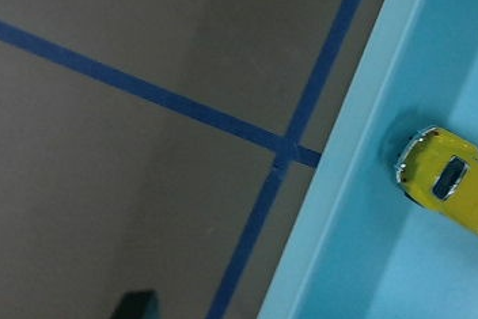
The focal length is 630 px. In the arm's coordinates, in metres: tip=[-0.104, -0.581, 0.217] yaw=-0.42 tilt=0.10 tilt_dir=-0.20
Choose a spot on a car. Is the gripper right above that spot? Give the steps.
Car: pixel (447, 174)
Where the gripper would land: (285, 138)
Gap right in the picture: about 0.088 m
Gap up in the picture: about -0.018 m
Picture right, in the arm's axes = (cos(yaw), sin(yaw)) = (cos(-0.42), sin(-0.42)) = (0.913, -0.408)
Picture up, in the arm's axes = (-sin(yaw), cos(yaw)) = (0.408, 0.913)
Move = gap right * picture right + gap up * picture up = 0.088 * (0.913, -0.408) + (-0.018) * (0.408, 0.913) = (0.073, -0.052) m
Goal = tip + move = (-0.104, -0.581) + (0.073, -0.052) = (-0.031, -0.633) m
Distance to move = sqrt(0.073^2 + (-0.052)^2) = 0.090 m
Lined up (within 0.02 m)? 0.090 >= 0.02, so no
